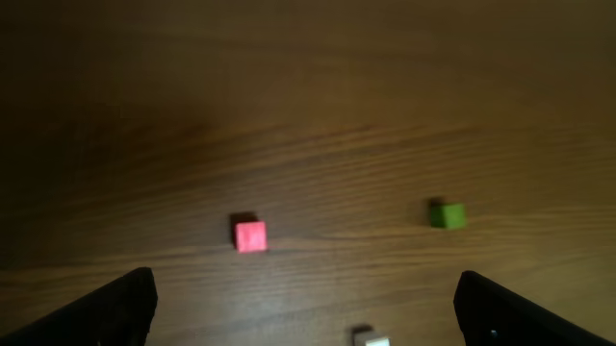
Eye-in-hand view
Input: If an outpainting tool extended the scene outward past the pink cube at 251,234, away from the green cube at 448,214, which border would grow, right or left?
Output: left
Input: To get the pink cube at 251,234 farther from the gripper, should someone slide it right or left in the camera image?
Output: left
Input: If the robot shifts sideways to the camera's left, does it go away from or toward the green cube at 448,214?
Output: away from
